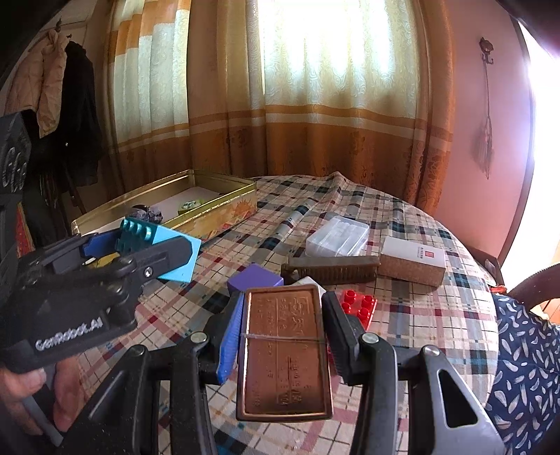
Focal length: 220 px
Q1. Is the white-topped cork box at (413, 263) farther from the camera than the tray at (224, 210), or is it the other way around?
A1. the tray

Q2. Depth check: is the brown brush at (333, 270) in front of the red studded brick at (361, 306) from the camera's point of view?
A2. nope

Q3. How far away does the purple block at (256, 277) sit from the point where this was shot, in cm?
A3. 19.6 centimetres

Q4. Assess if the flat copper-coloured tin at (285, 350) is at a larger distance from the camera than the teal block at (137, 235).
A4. nope

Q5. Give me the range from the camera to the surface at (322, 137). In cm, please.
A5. 63.3 centimetres

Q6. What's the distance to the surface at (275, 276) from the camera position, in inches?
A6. 7.7 inches

